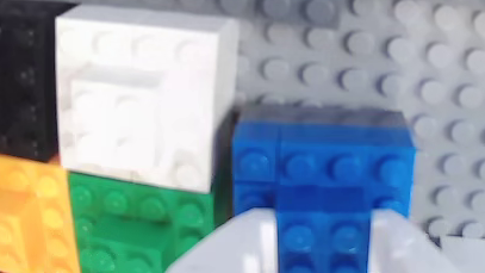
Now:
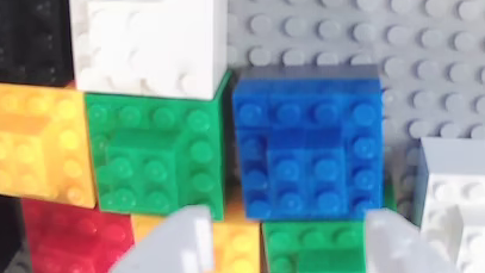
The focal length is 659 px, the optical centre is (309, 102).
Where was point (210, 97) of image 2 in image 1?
[206, 190]
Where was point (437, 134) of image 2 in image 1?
[459, 233]
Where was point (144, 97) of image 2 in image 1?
[133, 183]
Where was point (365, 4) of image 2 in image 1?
[391, 90]
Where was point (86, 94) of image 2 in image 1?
[70, 173]
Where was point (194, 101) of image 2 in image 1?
[188, 193]
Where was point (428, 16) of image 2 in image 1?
[461, 107]
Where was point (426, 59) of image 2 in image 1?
[454, 153]
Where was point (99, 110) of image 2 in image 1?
[83, 193]
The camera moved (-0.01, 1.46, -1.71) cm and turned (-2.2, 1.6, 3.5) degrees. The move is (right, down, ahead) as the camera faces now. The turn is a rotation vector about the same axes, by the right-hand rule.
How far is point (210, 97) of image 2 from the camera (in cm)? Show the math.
Same point in image 1: (206, 190)
Lens distortion: small
Without the rotation = (206, 190) rotated by (2.2, -1.6, -3.5) degrees = (192, 171)
Disparity in y = 171 − 97 = 74 px
Pixels from centre = 171 − 102 = 69 px
Depth = (focal length × move down − pixels from centre × move ahead) / disparity = (659 × 1.46 − 69 × (-1.71)) / 74 = (962.14 − (-117.99)) / 74 = 1080.13 / 74 = 14.6 cm
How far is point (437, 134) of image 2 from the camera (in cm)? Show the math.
Same point in image 1: (459, 233)
Lens distortion: too large to triangulate
Estimated depth ≈ 16.6 cm
